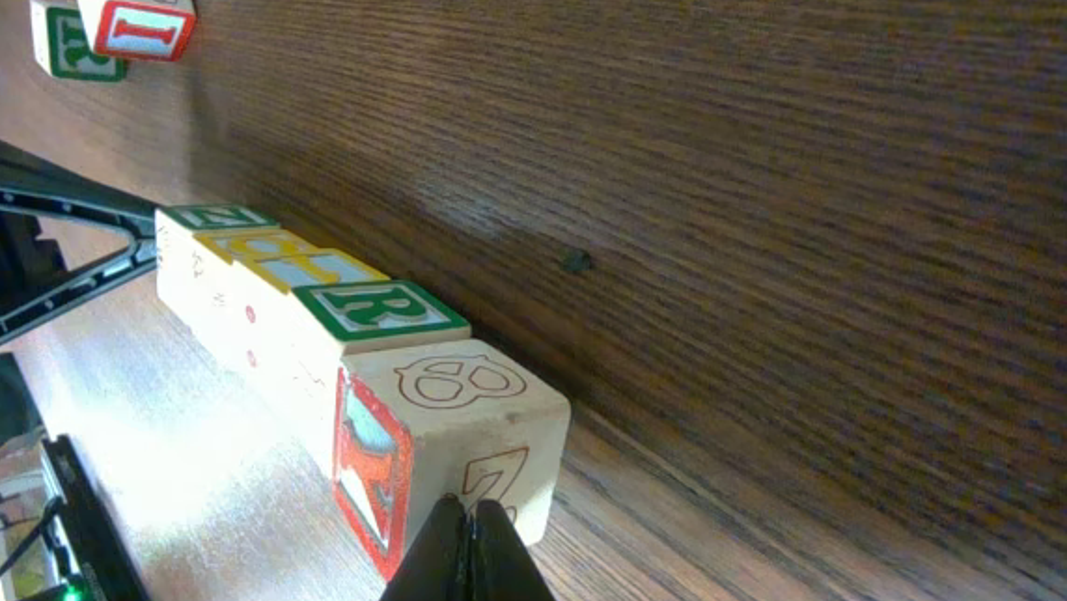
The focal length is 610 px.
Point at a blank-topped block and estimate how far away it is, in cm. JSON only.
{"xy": [452, 422], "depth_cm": 9.4}
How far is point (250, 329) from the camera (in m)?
0.146
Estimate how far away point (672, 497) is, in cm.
10.4
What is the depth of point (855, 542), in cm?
8.4
